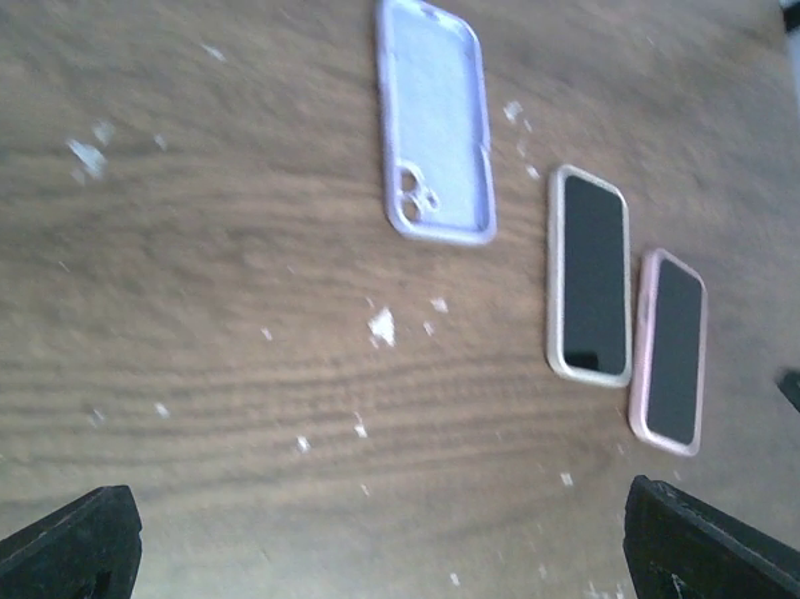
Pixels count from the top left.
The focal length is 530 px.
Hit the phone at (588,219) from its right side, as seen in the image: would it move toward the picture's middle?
Yes
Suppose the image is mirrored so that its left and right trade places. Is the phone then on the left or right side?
Left
